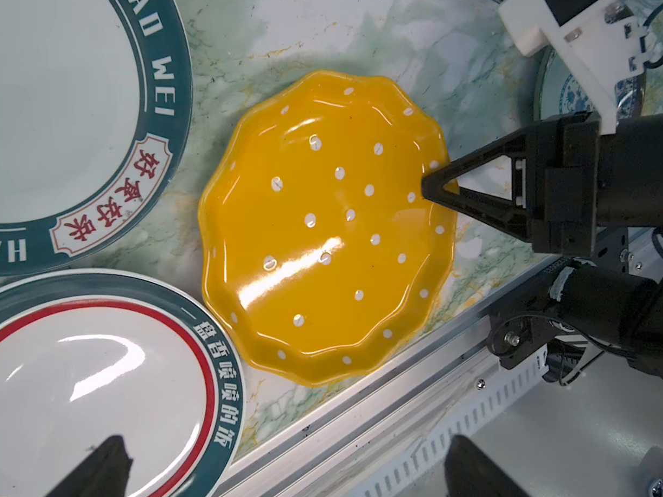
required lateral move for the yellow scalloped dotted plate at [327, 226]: right
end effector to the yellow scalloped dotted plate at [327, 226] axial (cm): 17.5
